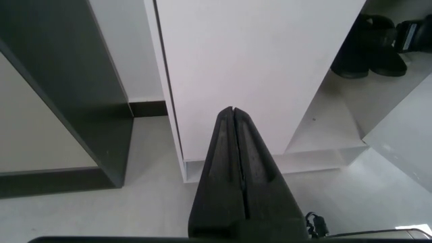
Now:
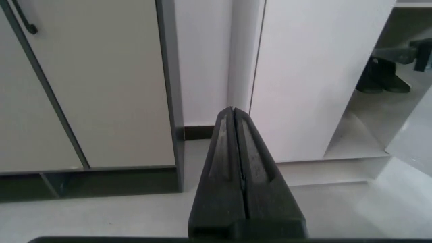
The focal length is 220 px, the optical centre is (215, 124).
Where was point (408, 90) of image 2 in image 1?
[403, 72]
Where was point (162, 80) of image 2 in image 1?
[20, 76]
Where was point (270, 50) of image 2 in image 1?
[180, 26]
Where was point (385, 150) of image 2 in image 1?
[363, 139]
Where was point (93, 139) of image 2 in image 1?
out of view
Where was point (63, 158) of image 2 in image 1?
out of view
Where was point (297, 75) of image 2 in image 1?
[234, 63]
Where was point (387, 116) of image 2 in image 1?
[373, 98]
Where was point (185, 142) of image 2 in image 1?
[135, 120]
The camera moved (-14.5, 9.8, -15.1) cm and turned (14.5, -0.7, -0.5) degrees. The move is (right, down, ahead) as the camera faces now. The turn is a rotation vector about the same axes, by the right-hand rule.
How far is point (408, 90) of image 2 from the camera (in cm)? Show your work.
Same point in image 1: (403, 72)
Lens distortion: small
Corrected for the turn = (403, 72) rotated by (-14.5, 0.7, 0.5) degrees = (403, 130)
Shift in y = 130 − 90 = 40 px
Pixels from centre = 130 − 124 = 6 px
Depth = (focal length × move down − pixels from centre × move ahead) / shift = (220 × 9.8 − 6 × (-15.1)) / 40 = (2156 − (-90.6)) / 40 = 2246.6 / 40 = 56.2 cm
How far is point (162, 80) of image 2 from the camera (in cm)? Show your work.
Same point in image 1: (20, 76)
Lens distortion: small
Corrected for the turn = (20, 76) rotated by (-14.5, 0.7, 0.5) degrees = (29, 131)
Shift in x = 29 − 162 = -133 px
Pixels from centre = 29 − 215 = -186 px
Depth = (focal length × move right − pixels from centre × move ahead) / shift = (220 × (-14.5) − (-186) × (-15.1)) / (-133) = (-3190 − 2808.6) / (-133) = -5998.6 / (-133) = 45.1 cm
